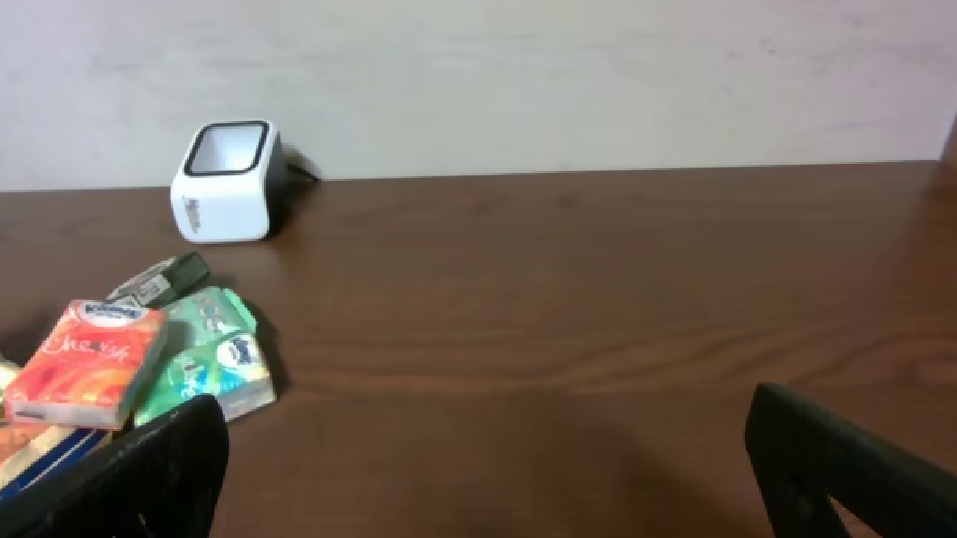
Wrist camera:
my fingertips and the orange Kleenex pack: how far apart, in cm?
Approximately 26.8 centimeters.

